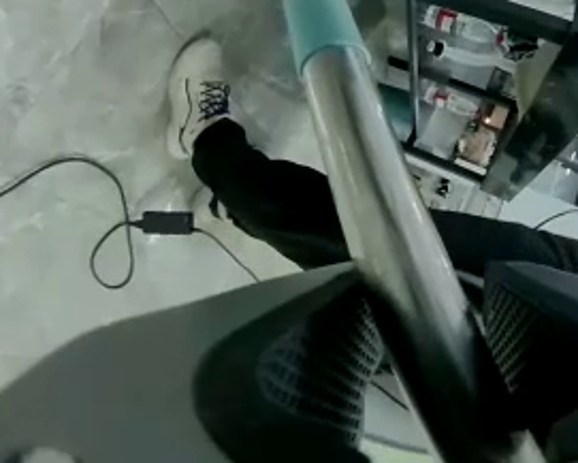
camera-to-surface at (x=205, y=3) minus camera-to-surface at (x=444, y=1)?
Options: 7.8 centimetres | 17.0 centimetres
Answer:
17.0 centimetres
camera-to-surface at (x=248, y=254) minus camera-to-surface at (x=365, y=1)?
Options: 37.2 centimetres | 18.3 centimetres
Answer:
37.2 centimetres
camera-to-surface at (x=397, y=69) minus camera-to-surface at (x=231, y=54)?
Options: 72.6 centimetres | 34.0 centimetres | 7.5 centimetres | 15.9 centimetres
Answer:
72.6 centimetres
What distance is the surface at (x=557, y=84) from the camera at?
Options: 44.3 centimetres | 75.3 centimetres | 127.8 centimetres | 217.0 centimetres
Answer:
44.3 centimetres
